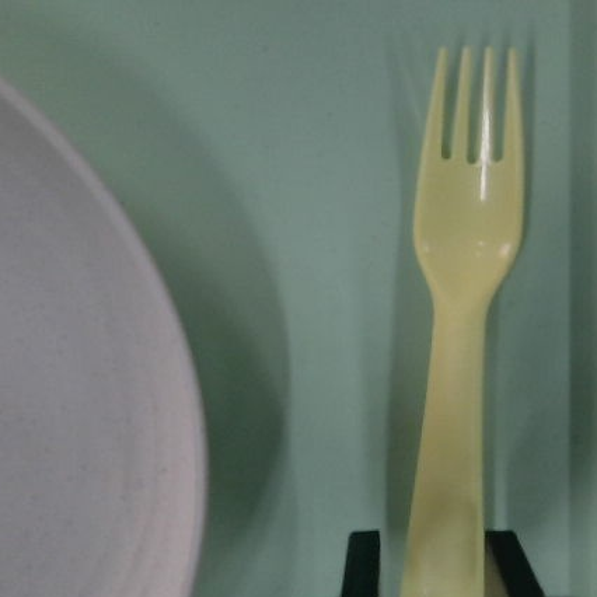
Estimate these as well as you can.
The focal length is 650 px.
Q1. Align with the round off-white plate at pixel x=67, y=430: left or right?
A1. Left, no doubt.

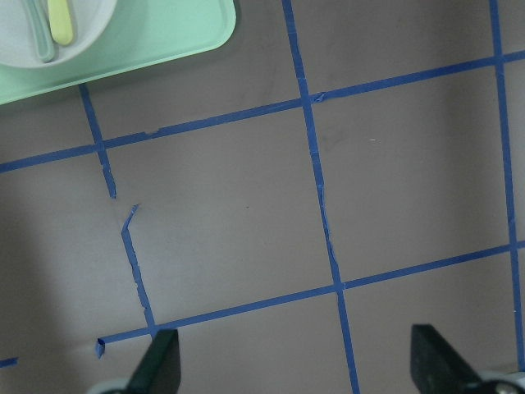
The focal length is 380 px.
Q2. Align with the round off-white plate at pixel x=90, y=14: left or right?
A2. Left, no doubt.

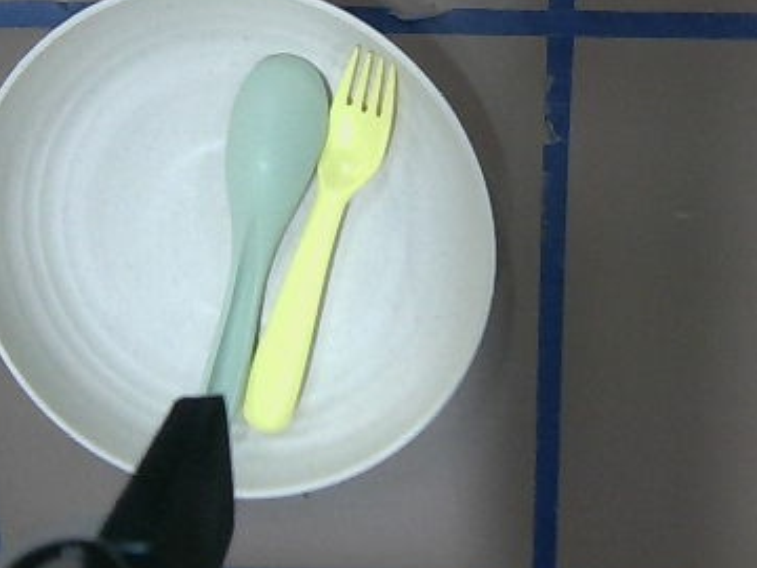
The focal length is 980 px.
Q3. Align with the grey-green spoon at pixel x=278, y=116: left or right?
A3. Left, no doubt.

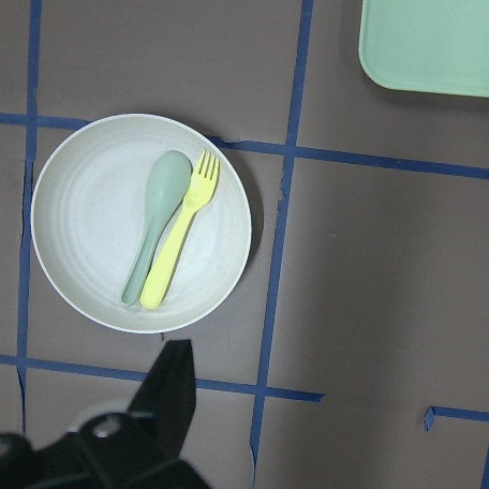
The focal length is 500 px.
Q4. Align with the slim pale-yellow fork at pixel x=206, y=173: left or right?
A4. Left, no doubt.

